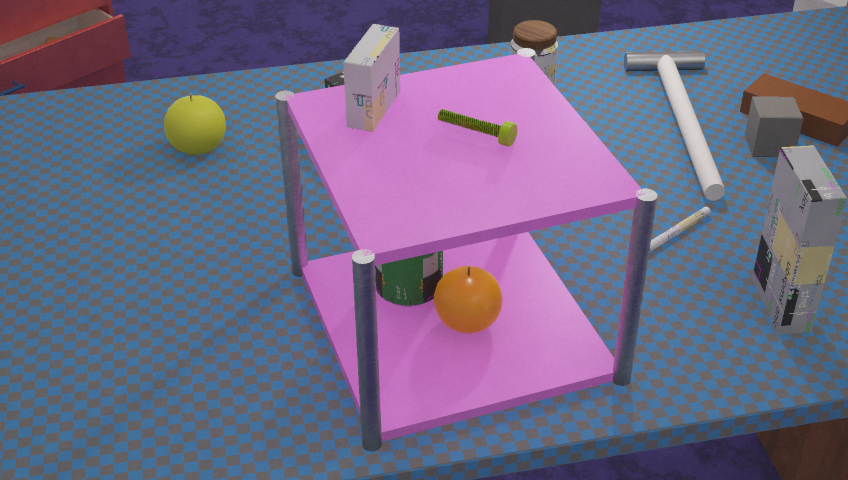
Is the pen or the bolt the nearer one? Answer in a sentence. The bolt is the nearer one.
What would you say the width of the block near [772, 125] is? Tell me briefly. 0.07 metres, roughly.
